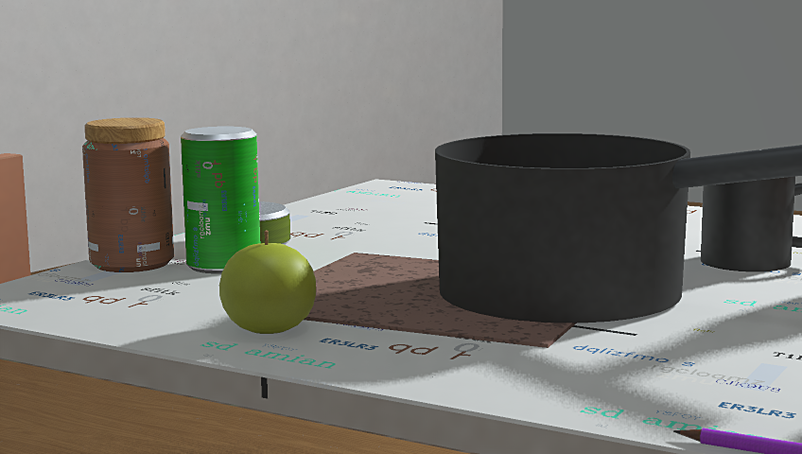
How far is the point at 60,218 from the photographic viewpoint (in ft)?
14.561

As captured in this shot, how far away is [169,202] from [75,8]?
135.08 inches

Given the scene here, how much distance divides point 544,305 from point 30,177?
3.642m

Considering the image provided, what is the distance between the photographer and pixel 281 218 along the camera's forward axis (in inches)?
48.02

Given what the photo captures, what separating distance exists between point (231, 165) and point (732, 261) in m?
0.440

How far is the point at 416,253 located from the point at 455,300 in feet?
0.658

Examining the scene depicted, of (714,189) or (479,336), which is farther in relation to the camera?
(714,189)

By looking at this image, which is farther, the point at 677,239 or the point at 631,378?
the point at 677,239

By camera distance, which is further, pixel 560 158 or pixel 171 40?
pixel 171 40

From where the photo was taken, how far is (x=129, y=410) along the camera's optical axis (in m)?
2.995

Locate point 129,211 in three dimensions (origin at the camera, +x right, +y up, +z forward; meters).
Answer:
(-0.236, 0.014, 1.121)

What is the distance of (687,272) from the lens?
3.651ft

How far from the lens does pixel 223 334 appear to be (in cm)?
94.3

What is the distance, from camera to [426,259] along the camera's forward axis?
116.1 cm

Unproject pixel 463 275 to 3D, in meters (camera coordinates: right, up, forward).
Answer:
(0.048, -0.037, 0.985)

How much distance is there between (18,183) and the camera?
3.556m

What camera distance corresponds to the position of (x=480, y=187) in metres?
0.956
